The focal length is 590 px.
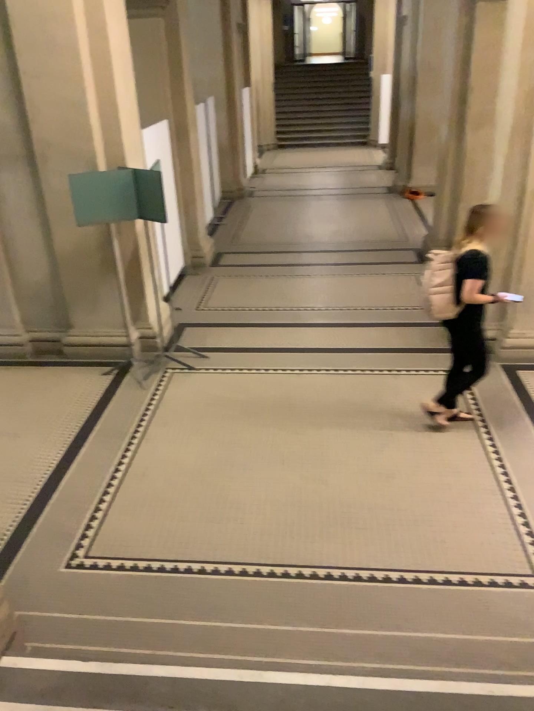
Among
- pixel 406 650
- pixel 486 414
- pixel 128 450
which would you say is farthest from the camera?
pixel 486 414

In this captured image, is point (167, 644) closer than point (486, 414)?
Yes

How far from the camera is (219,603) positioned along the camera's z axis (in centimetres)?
313

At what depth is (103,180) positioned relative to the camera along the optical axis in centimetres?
478

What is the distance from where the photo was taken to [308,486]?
13.0 feet

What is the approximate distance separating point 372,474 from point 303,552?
0.86 m

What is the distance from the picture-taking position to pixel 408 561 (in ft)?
10.9

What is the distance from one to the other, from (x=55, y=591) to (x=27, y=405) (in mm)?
2090

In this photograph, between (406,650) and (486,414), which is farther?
(486,414)

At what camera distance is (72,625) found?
3.02 meters

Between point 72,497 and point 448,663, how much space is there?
2473 mm

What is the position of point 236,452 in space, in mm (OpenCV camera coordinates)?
(-215, 769, 4336)

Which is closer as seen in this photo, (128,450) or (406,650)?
(406,650)

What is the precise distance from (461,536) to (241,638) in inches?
56.0

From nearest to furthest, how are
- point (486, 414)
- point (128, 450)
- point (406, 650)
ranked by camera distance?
point (406, 650), point (128, 450), point (486, 414)

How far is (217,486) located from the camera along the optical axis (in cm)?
400

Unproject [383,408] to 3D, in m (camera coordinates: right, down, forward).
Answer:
(0.95, 0.49, 4.76)

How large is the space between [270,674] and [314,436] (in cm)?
206

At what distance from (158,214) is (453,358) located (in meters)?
2.60

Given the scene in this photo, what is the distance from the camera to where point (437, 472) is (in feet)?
13.2

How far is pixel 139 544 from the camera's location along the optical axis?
11.6 ft

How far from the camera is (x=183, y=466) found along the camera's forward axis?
4.20 metres

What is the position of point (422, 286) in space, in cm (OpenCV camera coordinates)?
(109, -43, 412)
